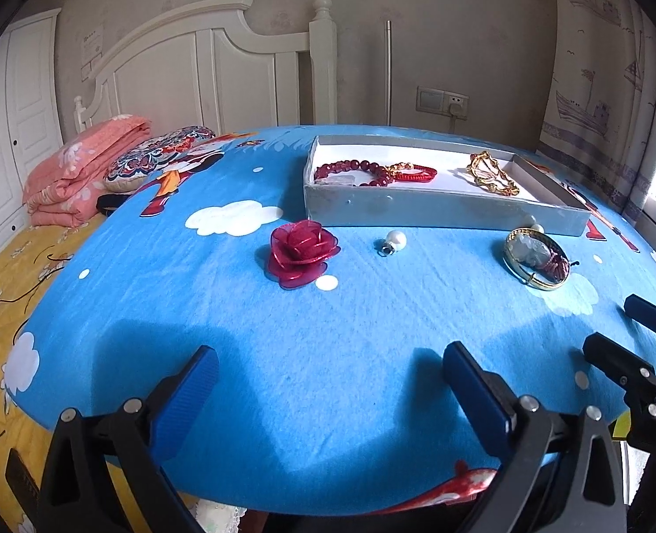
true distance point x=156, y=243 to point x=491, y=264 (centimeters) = 25.8
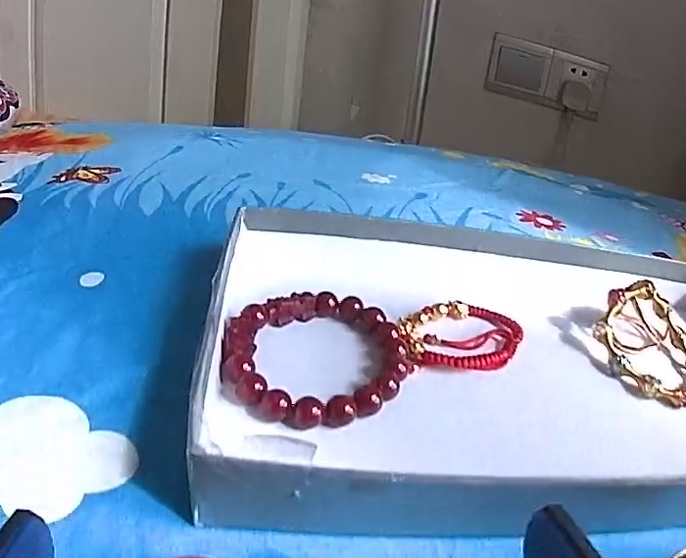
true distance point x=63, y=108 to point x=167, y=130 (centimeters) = 53.7
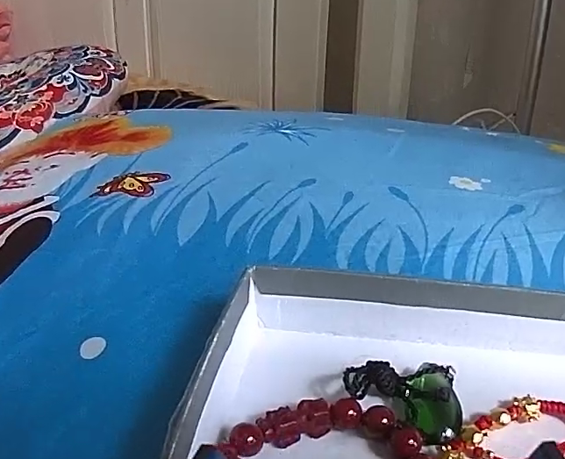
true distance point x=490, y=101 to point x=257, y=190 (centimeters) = 52.3
